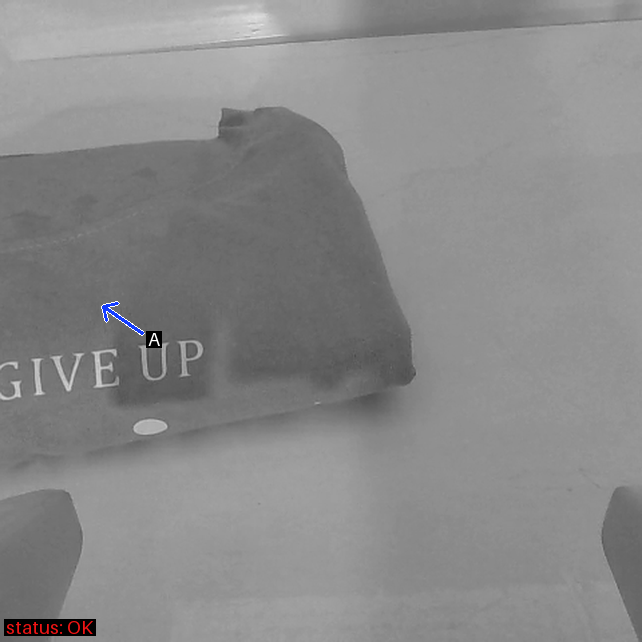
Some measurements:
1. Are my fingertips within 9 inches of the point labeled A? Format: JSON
{"estimate": true}
